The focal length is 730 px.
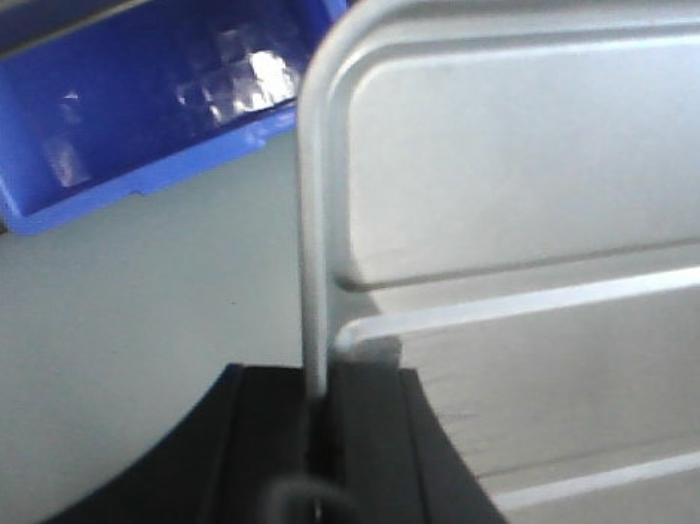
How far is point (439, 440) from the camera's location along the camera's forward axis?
94 mm

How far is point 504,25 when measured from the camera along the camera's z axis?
0.412 feet

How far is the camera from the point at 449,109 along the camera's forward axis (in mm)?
131

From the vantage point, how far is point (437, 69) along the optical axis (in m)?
0.128

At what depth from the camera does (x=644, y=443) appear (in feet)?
0.614

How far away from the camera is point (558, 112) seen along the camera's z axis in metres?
0.138

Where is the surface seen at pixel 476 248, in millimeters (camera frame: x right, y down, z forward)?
(24, -3, 142)

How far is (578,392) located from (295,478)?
0.348 feet

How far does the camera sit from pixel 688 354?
179 mm

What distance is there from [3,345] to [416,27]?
2.982ft

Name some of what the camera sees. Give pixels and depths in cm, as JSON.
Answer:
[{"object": "tray", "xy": [561, 205], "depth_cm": 14.5}]

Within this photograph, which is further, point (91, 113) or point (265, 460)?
point (91, 113)

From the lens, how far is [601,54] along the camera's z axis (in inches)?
5.32

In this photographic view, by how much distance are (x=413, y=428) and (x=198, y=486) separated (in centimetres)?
3.0

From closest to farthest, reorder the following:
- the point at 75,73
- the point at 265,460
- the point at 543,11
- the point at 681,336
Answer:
1. the point at 265,460
2. the point at 543,11
3. the point at 681,336
4. the point at 75,73

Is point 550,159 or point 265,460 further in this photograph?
point 550,159

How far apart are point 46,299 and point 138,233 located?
0.143 metres

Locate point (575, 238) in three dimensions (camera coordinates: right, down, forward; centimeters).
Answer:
(4.4, -0.5, 14.8)
